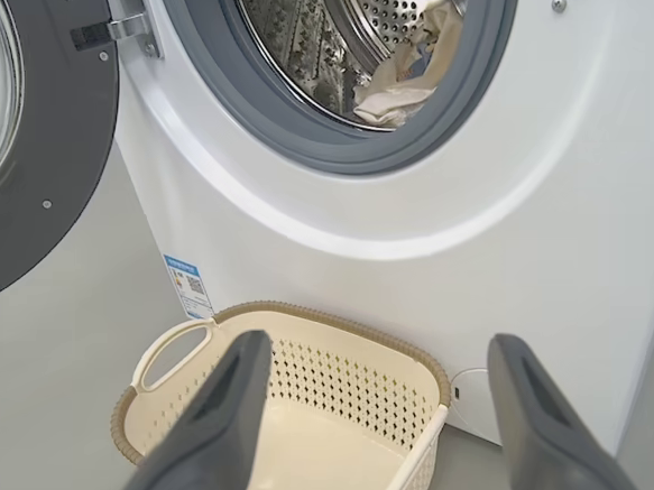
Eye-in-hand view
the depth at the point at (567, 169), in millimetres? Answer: 345 millimetres
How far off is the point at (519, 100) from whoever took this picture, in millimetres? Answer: 360 millimetres
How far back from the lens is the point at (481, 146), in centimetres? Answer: 39.3 centimetres
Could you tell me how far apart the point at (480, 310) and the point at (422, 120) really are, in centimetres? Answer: 16.3 centimetres
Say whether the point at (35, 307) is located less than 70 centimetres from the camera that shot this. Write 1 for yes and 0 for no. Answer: 0
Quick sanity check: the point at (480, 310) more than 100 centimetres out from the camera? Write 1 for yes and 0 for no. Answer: 0
